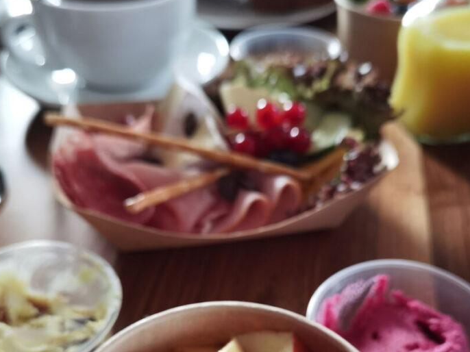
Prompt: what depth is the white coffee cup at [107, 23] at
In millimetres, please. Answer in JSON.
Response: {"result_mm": 487}

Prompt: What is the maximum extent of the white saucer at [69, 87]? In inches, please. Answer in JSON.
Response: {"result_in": 5}

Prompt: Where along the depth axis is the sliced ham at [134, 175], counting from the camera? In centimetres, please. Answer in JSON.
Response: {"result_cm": 44}

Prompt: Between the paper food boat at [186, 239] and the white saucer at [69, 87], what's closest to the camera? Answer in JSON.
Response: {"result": "paper food boat"}

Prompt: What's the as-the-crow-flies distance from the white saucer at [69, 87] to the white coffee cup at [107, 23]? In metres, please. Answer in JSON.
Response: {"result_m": 0.06}

